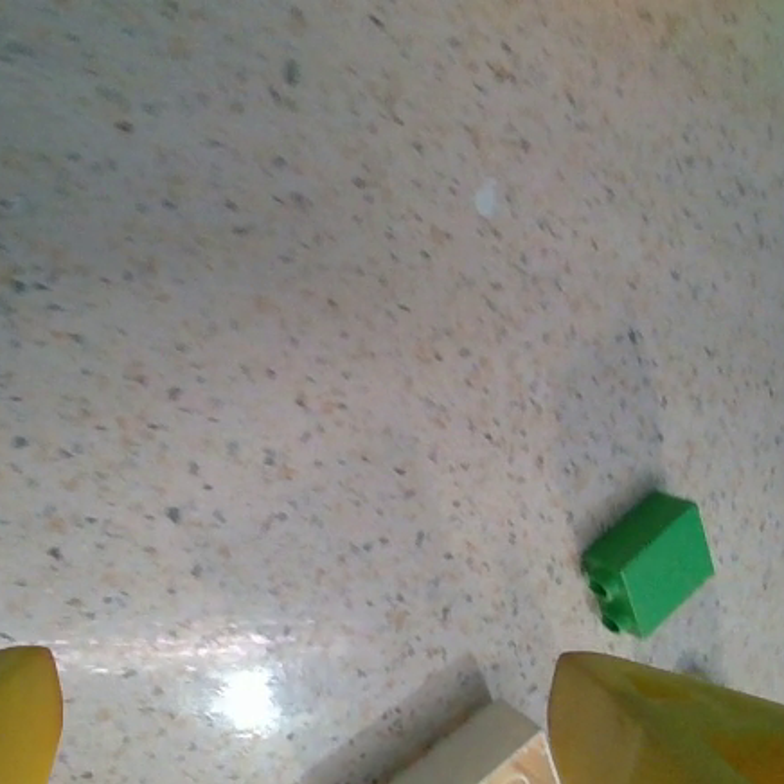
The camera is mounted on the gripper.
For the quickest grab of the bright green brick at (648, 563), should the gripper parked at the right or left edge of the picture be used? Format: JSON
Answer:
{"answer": "right"}
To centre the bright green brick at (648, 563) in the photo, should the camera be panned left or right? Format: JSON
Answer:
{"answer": "right"}
